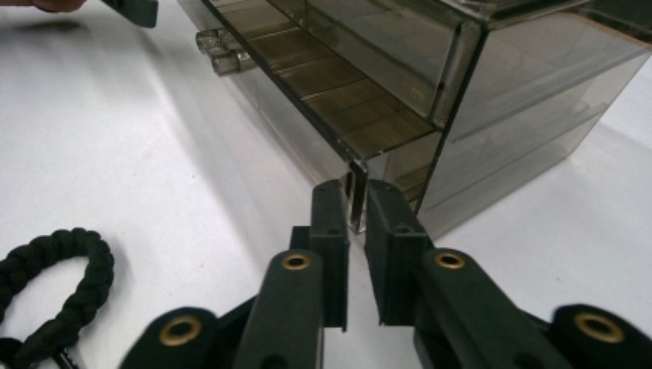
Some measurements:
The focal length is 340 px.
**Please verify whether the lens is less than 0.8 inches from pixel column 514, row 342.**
No.

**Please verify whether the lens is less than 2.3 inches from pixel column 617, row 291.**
No.

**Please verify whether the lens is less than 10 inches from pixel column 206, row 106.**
Yes.

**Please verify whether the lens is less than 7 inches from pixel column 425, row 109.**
Yes.

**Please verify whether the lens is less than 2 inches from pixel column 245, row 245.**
No.

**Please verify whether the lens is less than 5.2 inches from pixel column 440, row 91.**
Yes.

